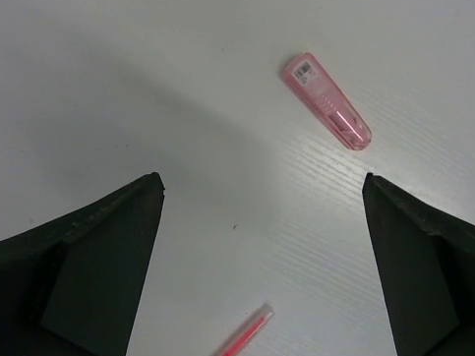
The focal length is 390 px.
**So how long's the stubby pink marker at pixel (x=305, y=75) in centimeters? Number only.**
8.4

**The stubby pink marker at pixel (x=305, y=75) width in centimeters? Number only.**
2.6

